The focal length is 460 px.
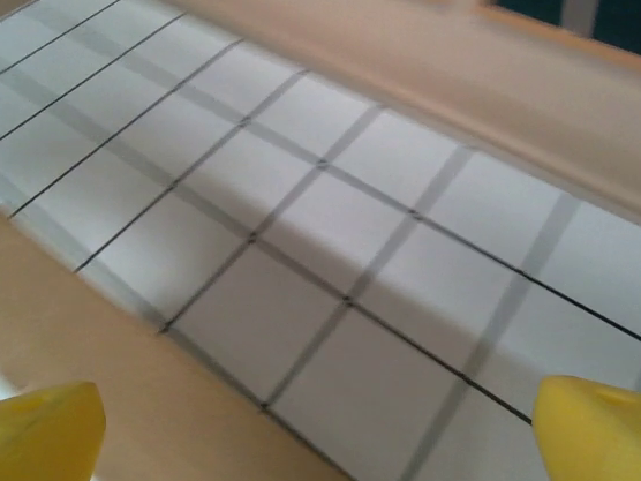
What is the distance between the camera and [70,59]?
530mm

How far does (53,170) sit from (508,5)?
434 millimetres

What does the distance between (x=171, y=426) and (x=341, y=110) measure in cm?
37.7

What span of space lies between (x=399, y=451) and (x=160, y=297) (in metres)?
0.211

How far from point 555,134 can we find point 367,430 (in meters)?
0.301

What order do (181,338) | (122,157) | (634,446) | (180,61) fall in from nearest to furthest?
(634,446), (181,338), (122,157), (180,61)

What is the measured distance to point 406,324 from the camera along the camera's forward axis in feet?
1.128

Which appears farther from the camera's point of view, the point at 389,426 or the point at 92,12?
the point at 92,12

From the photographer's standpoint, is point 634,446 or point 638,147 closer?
point 634,446

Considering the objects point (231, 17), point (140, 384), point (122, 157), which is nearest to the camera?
point (140, 384)

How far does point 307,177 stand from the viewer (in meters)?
0.422

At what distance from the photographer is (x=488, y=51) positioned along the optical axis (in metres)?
0.393

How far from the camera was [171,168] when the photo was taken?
1.418 ft

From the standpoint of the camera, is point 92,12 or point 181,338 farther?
point 92,12

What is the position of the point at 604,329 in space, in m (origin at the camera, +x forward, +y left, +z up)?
(0.337, -0.207, -0.065)

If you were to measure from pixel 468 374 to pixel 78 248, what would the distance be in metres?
0.332

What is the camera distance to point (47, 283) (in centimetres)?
18.6

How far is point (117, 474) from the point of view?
14.5cm

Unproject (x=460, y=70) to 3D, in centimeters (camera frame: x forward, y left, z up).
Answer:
(42.2, -12.9, 15.7)

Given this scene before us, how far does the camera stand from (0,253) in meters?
0.195

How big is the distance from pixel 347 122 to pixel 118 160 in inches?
9.08

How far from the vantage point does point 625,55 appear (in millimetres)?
331

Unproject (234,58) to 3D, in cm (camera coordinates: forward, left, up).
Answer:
(51.8, 9.9, 21.0)
